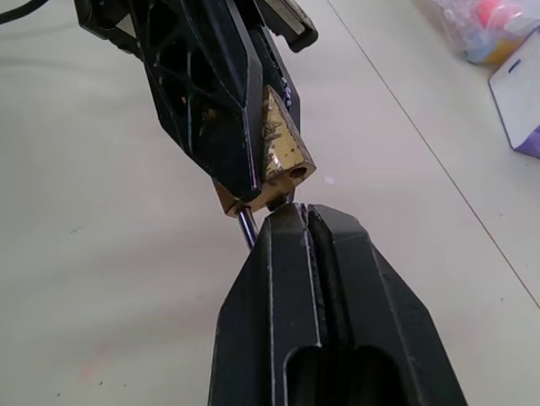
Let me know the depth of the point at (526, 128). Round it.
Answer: 33 centimeters
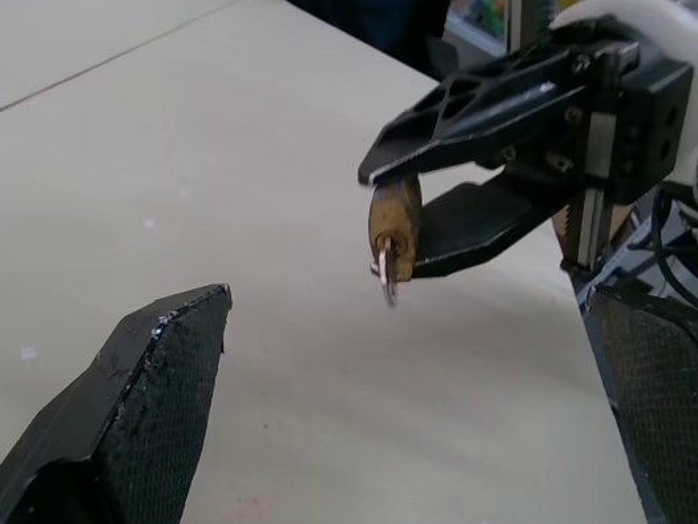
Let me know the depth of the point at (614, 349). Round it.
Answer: 9 centimeters
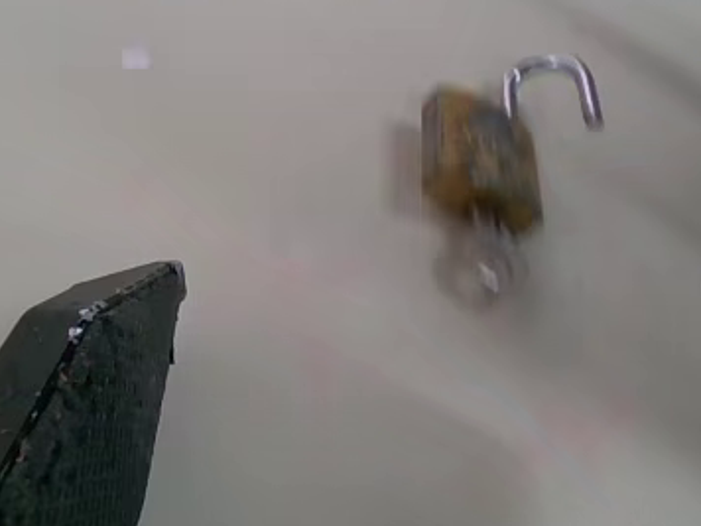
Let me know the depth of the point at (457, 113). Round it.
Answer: 14 centimeters
